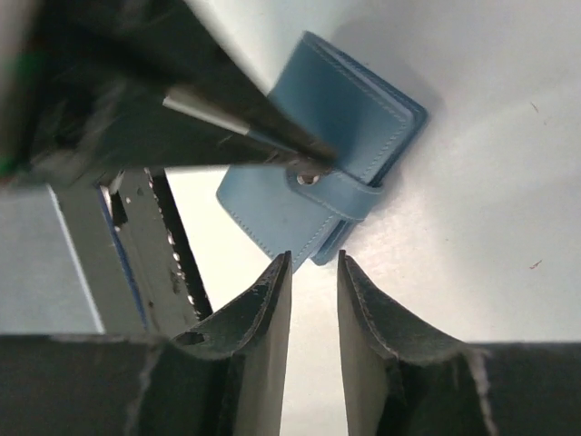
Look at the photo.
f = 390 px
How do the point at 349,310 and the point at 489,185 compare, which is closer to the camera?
point at 349,310
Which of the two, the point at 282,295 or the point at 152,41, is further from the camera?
point at 282,295
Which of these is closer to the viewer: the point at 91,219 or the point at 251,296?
point at 251,296
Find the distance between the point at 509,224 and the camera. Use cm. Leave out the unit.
17.4
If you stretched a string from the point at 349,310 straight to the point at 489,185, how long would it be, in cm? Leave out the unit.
11.1
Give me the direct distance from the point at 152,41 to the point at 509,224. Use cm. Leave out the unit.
16.2
